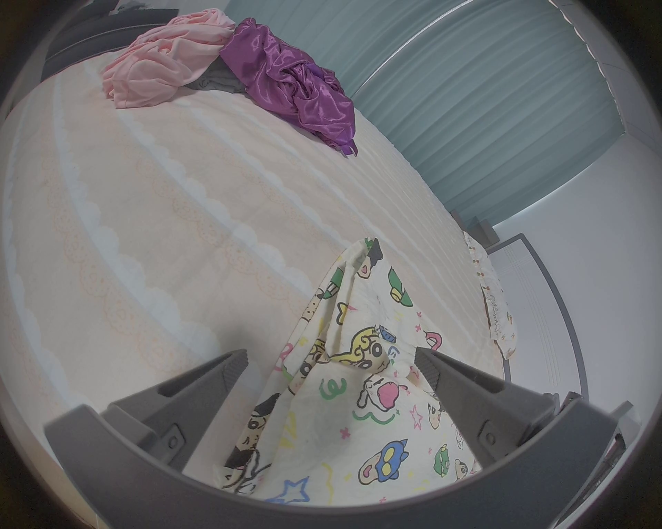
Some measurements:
How far back from the lens is the spot at pixel [298, 123]? A rough figure will do. Answer in a sentence. Answer: The z-distance from the camera to the spot at pixel [298, 123] is 26 cm.
How far back from the lens is the spot at pixel [420, 293]? A rough figure will do. Answer in a sentence. Answer: The z-distance from the camera to the spot at pixel [420, 293] is 26 cm.
How far back from the lens is the spot at pixel [197, 362]? A rough figure will do. Answer in a sentence. Answer: The z-distance from the camera to the spot at pixel [197, 362] is 8 cm.
How far back from the lens is the spot at pixel [244, 411]? A rough figure will do. Answer in a sentence. Answer: The z-distance from the camera to the spot at pixel [244, 411] is 8 cm.
How far back from the lens is the spot at pixel [320, 259]? A rough figure will do. Answer in a sentence. Answer: The z-distance from the camera to the spot at pixel [320, 259] is 17 cm.
